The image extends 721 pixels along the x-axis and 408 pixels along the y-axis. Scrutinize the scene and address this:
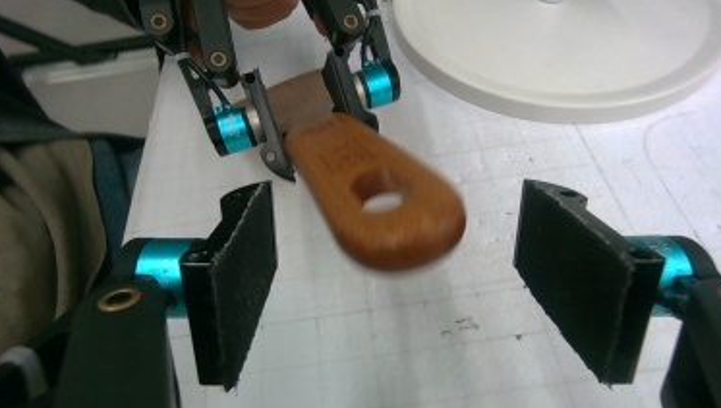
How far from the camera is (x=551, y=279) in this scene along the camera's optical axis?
0.296ft

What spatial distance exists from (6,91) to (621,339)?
0.551 meters

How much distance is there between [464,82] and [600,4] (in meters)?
0.112

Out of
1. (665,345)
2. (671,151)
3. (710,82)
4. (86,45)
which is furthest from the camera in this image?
(86,45)

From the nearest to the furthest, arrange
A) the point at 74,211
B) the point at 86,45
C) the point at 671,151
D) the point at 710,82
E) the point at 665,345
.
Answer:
1. the point at 665,345
2. the point at 671,151
3. the point at 710,82
4. the point at 74,211
5. the point at 86,45

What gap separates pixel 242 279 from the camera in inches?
3.17

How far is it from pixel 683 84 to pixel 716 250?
0.095m

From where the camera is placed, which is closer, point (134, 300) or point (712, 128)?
point (134, 300)

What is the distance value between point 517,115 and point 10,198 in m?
0.312

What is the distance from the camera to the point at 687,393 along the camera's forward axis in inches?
2.53

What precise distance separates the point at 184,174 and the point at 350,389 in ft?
0.487

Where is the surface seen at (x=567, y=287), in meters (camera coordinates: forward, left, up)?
(0.085, -0.042, -0.017)

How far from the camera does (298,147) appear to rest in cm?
14.6

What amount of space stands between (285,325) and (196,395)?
4.5 centimetres

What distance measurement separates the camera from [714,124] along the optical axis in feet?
0.729

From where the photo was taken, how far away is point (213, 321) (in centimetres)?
7.0

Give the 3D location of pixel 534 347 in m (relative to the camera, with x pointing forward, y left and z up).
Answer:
(0.171, -0.070, -0.058)

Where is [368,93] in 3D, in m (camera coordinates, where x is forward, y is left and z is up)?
(0.157, -0.003, 0.041)

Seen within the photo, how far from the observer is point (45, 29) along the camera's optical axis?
56.99 inches

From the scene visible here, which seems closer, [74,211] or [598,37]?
[598,37]

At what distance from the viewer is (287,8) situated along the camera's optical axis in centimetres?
22.3

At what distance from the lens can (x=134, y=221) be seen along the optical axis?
0.222 meters

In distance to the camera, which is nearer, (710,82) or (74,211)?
(710,82)
